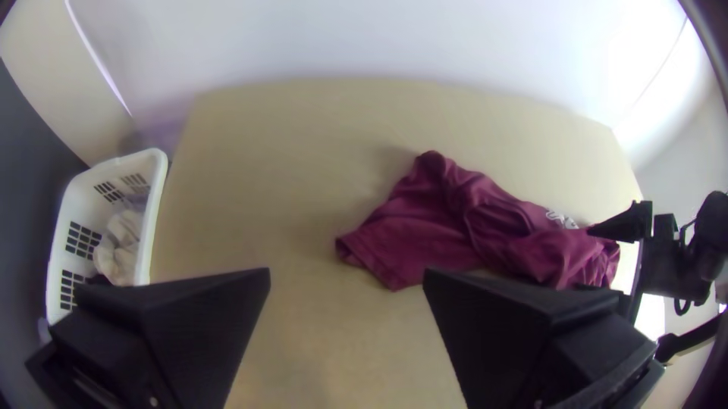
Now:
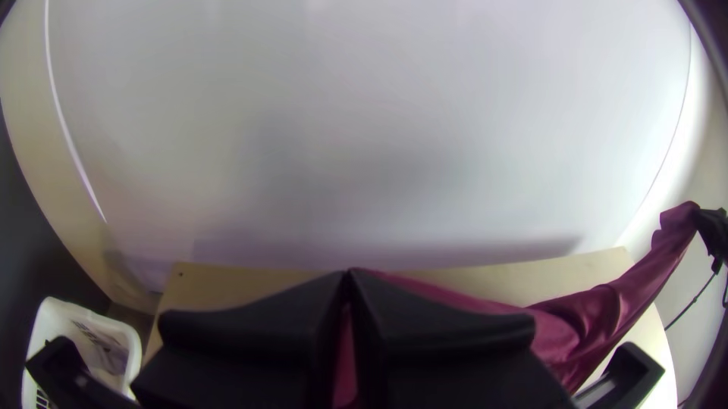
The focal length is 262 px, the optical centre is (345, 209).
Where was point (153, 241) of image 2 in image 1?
[172, 102]
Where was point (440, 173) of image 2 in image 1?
[422, 12]
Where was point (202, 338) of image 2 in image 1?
on the gripper
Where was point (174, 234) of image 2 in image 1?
[193, 87]
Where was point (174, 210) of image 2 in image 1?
[194, 62]
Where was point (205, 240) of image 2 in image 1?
[222, 85]
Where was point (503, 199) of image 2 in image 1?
[482, 44]
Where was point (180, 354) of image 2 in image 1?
on the gripper
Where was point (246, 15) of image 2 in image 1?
out of view
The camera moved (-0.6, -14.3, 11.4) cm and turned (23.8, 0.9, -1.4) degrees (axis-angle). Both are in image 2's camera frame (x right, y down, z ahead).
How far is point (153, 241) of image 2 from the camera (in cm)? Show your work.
Same point in image 1: (172, 102)
Lens distortion: too large to triangulate
Estimated depth ≈ 53.5 cm
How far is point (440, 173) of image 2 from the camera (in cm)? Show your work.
Same point in image 1: (422, 12)
Lens distortion: too large to triangulate
Estimated depth ≈ 43.2 cm
